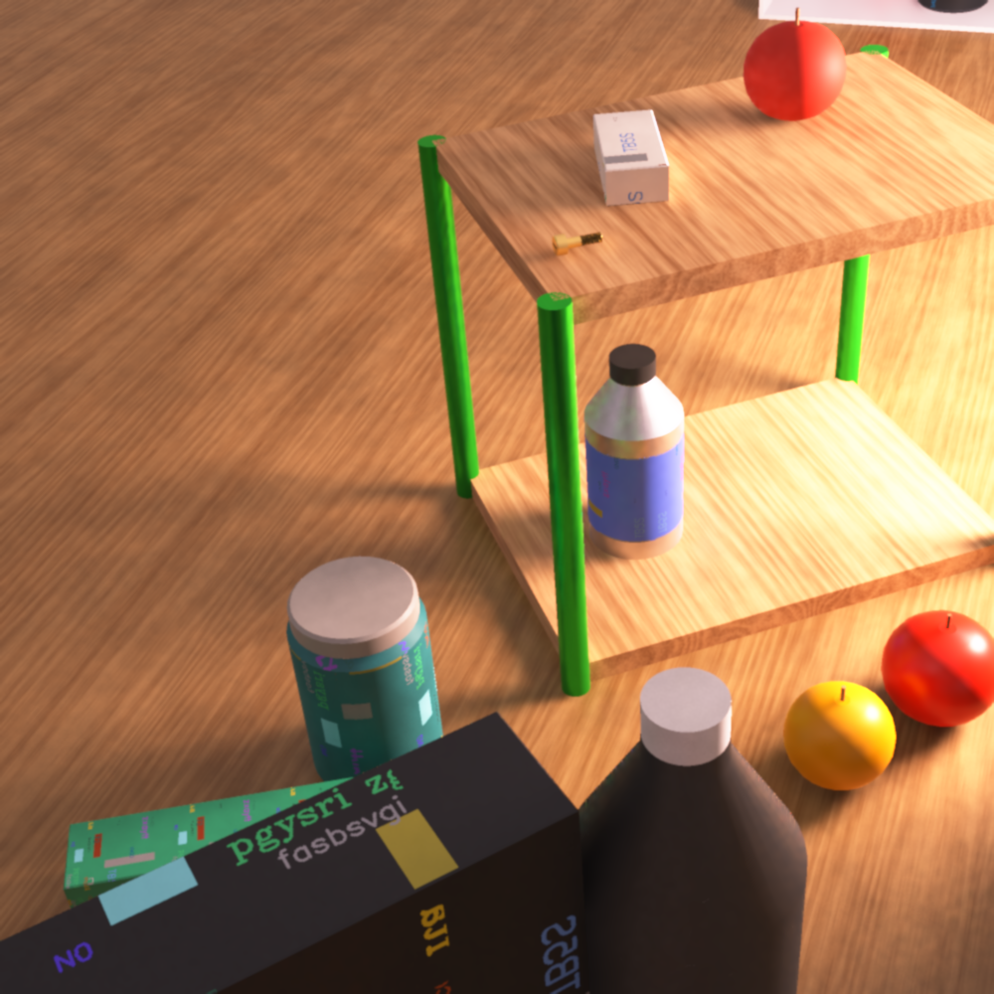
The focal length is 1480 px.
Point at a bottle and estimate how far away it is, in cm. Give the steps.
Position in the image: (634, 459)
Endpoints: (633, 344), (633, 559)
Size in the image = 559 - 344 = 215 px
Actual size ≈ 14.9 cm
Distance from the camera = focal length · actual size / size in the image = 1480 · 14.9 / 215 = 102.6 cm
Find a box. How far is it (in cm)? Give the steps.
Position in the image: (630, 158)
Endpoints: (597, 160), (664, 155)
Size in the image = √((664 - 597)² + (160 - 155)²) = 67 px
Actual size ≈ 3.8 cm
Distance from the camera = focal length · actual size / size in the image = 1480 · 3.8 / 67 = 83.9 cm
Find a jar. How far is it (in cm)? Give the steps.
Position in the image: (362, 665)
Endpoints: (296, 678), (430, 649)
Size in the image = √((430 - 296)² + (678 - 649)²) = 137 px
Actual size ≈ 7.7 cm
Distance from the camera = focal length · actual size / size in the image = 1480 · 7.7 / 137 = 83.2 cm
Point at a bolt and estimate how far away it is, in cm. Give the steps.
Position in the image: (574, 242)
Endpoints: (553, 246), (601, 238)
Size in the image = √((601 - 553)² + (246 - 238)²) = 49 px
Actual size ≈ 2.8 cm
Distance from the camera = focal length · actual size / size in the image = 1480 · 2.8 / 49 = 84.6 cm
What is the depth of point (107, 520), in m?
1.11
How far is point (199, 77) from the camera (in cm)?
181.8
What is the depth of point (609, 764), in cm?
88.0
